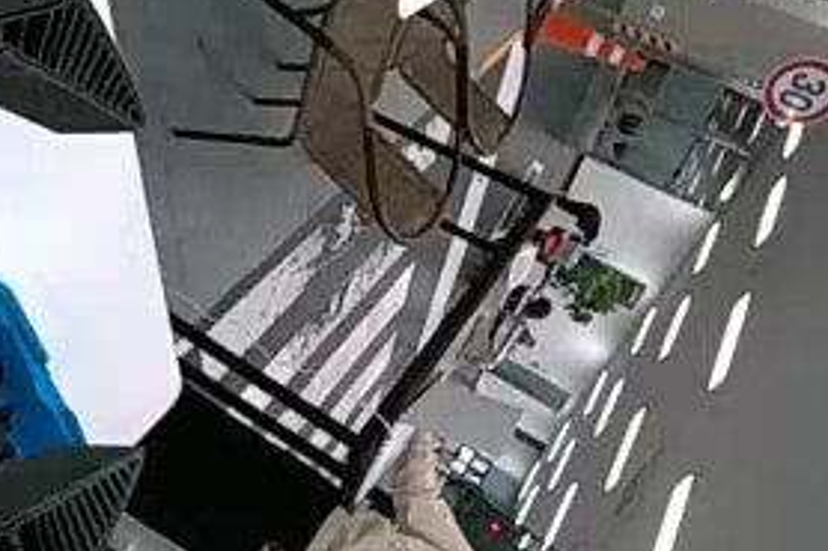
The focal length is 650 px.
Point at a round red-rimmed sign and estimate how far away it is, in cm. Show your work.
Position in the image: (805, 87)
Endpoints: (805, 58), (805, 123)
Size in pixels = 123 - 58 = 65 px
Physical size: about 43.5 cm
Depth = focal length * physical size / size in pixels = 650 * 43.5 / 65 = 435.0 cm
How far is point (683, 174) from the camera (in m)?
9.471
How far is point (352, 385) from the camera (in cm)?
531.6
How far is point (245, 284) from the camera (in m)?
2.722
